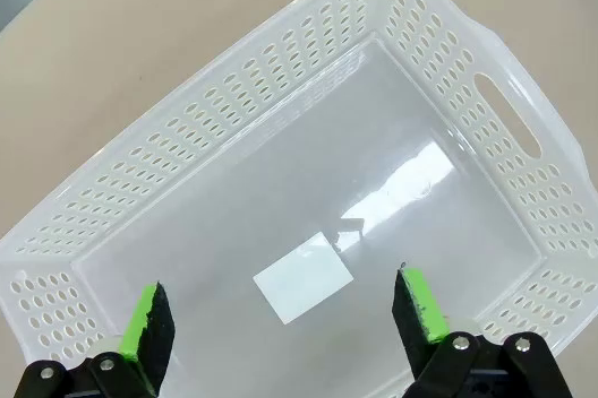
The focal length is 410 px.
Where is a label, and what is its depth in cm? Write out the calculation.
Position in the image: (300, 279)
Edge pixels: (269, 302), (337, 255)
Size in the image = √((337 − 269)² + (302 − 255)²) = 83 px
Actual size ≈ 5.0 cm
Depth = focal length × actual size / size in the image = 410 × 5.0 / 83 = 24.7 cm
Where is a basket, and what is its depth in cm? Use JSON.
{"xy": [245, 98], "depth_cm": 22.7}
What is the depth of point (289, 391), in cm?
22.8
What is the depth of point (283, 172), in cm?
24.8
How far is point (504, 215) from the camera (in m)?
0.22
